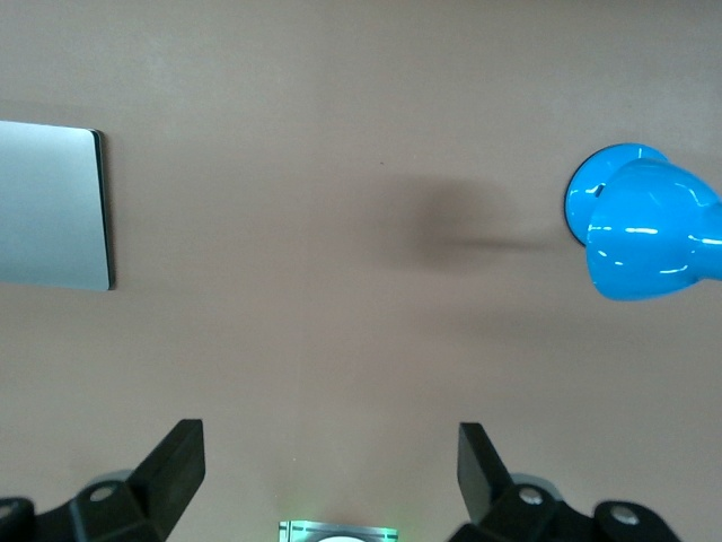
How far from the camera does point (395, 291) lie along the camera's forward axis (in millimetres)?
600

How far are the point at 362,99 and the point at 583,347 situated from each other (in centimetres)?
45.7

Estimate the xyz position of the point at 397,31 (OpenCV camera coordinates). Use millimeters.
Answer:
(40, -284, 509)

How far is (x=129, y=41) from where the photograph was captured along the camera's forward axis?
51.3cm

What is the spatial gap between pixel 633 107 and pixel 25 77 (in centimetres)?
74.2

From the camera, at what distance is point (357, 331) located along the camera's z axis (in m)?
0.616

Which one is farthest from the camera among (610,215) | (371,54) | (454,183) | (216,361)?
(216,361)

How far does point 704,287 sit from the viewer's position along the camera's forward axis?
595mm

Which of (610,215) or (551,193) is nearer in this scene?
(610,215)

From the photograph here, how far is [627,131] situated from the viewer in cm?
53.9

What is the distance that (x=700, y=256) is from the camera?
300 mm

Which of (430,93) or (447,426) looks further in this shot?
(447,426)

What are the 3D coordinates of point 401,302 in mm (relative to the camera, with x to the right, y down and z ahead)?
(51, 40, 604)

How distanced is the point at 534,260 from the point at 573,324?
0.376 feet

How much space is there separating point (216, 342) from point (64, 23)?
43.2cm

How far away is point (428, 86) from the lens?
1.726 ft

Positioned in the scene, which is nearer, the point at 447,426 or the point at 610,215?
the point at 610,215

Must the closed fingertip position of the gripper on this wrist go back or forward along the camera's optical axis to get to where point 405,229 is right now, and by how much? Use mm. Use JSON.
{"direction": "forward", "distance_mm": 412}

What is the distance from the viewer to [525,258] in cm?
58.5

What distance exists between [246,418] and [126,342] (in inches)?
8.07

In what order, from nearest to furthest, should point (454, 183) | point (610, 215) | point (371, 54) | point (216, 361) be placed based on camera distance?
point (610, 215)
point (371, 54)
point (454, 183)
point (216, 361)

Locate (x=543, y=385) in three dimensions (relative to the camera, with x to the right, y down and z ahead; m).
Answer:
(0.264, 0.166, 0.639)

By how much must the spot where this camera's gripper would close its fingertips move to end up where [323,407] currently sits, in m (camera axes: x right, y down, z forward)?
(-0.050, 0.141, 0.487)

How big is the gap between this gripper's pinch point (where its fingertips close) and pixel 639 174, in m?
0.302

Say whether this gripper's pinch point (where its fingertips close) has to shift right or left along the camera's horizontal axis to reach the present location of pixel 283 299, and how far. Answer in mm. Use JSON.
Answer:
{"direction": "left", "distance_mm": 100}

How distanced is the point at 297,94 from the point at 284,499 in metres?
0.609

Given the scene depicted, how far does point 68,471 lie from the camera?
2.256 feet
